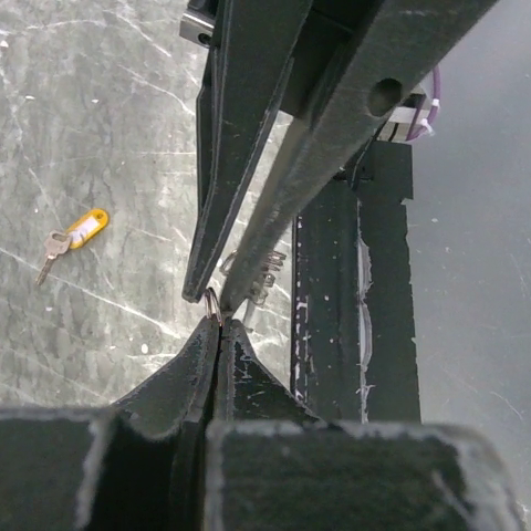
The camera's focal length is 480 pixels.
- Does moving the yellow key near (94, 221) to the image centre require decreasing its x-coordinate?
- no
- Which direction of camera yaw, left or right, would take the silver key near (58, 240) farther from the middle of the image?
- right
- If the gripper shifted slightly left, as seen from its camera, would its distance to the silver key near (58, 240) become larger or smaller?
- smaller
